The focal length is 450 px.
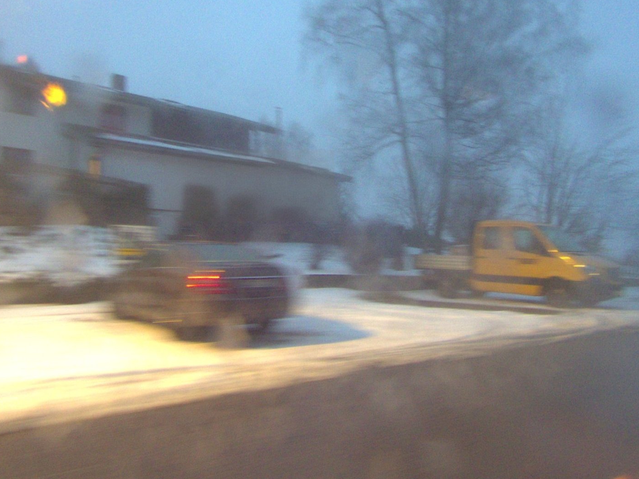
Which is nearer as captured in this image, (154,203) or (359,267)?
(359,267)

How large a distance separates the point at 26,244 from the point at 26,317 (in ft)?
13.9

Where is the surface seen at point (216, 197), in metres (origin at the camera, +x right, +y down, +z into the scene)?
(-4.20, -1.64, 18.03)

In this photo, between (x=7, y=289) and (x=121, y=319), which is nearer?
(x=121, y=319)

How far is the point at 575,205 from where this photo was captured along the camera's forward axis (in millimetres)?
20509

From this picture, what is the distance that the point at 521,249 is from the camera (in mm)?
12775

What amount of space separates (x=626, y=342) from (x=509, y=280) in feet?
18.2

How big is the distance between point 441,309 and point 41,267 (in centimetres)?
896

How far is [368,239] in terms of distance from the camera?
48.2 ft

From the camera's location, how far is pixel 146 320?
8182 mm

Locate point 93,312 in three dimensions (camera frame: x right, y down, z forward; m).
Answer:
(-4.68, 1.44, 8.92)

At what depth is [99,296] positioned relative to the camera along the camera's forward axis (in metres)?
10.5

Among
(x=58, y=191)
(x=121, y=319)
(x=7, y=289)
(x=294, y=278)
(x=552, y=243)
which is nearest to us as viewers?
(x=294, y=278)

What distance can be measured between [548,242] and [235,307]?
943cm

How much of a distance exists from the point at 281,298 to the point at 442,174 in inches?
739

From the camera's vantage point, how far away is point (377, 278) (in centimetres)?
1570

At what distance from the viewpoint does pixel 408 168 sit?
24006 mm

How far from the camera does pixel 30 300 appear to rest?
959cm

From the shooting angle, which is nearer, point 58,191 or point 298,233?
point 58,191

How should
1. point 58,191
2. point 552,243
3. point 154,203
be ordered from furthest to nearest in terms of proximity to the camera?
point 154,203, point 58,191, point 552,243

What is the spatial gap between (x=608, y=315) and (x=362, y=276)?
23.5 feet

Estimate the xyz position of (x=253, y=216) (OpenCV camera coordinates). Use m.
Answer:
(-2.86, -0.93, 19.19)

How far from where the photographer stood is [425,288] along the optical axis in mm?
15288
